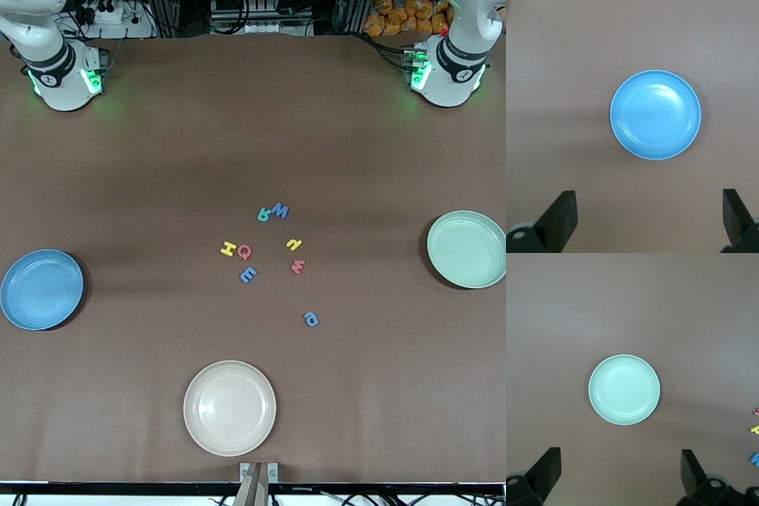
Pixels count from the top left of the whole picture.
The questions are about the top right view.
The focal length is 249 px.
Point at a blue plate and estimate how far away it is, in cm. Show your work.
Pixel: (656, 114)
Edge pixels: (610, 115), (700, 115)
Span in pixels = 700 - 610 = 90 px
Physical span: about 19.8 cm
Depth = focal length * physical span / span in pixels = 249 * 19.8 / 90 = 54.8 cm
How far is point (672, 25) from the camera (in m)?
0.550
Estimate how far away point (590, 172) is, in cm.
58.0
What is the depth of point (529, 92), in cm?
57.1
